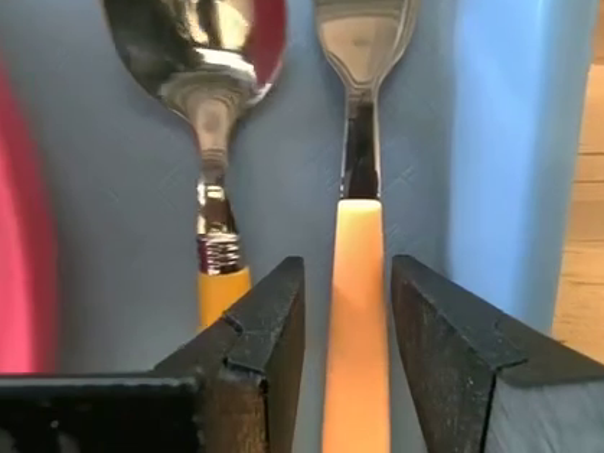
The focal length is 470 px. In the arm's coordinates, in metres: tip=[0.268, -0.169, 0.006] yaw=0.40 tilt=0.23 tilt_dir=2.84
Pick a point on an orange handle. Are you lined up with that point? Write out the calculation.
Orange handle: at (353, 280)
Going straight down, the gripper lands at: (352, 274)
Error right in the picture ≈ 0.001 m
Error up in the picture ≈ -0.001 m
Picture right, in the arm's axes = (cos(yaw), sin(yaw)) = (cos(0.40), sin(0.40)) = (0.921, 0.389)
Picture up, in the arm's axes = (-sin(yaw), cos(yaw)) = (-0.389, 0.921)
Move = error right × picture right + error up × picture up = 0.001 × (0.921, 0.389) + (-0.001) × (-0.389, 0.921) = (0.001, -0.001) m
Goal = tip + move = (0.268, -0.169) + (0.001, -0.001) = (0.269, -0.170) m
Distance to move = √(0.001² + (-0.001)²) = 0.001 m
Lined up (within 0.02 m)? 0.001 < 0.02, so yes
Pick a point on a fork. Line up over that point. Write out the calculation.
Fork: at (353, 64)
Going straight down, the gripper lands at: (352, 274)
Error right in the picture ≈ -0.001 m
Error up in the picture ≈ 0.047 m
Picture right, in the arm's axes = (cos(yaw), sin(yaw)) = (cos(0.40), sin(0.40)) = (0.921, 0.389)
Picture up, in the arm's axes = (-sin(yaw), cos(yaw)) = (-0.389, 0.921)
Move = error right × picture right + error up × picture up = -0.001 × (0.921, 0.389) + 0.047 × (-0.389, 0.921) = (-0.019, 0.043) m
Goal = tip + move = (0.268, -0.169) + (-0.019, 0.043) = (0.249, -0.126) m
Distance to move = √((-0.019)² + 0.043²) = 0.047 m
Lined up already (within 0.02 m)? 0.047 ≥ 0.02, so no
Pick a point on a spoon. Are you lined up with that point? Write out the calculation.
Spoon: at (192, 20)
Going straight down, the gripper lands at: (352, 274)
Error right in the picture ≈ -0.035 m
Error up in the picture ≈ 0.056 m
Picture right, in the arm's axes = (cos(yaw), sin(yaw)) = (cos(0.40), sin(0.40)) = (0.921, 0.389)
Picture up, in the arm's axes = (-sin(yaw), cos(yaw)) = (-0.389, 0.921)
Move = error right × picture right + error up × picture up = -0.035 × (0.921, 0.389) + 0.056 × (-0.389, 0.921) = (-0.054, 0.038) m
Goal = tip + move = (0.268, -0.169) + (-0.054, 0.038) = (0.214, -0.131) m
Distance to move = √((-0.054)² + 0.038²) = 0.066 m
Lined up (within 0.02 m)? 0.066 ≥ 0.02, so no
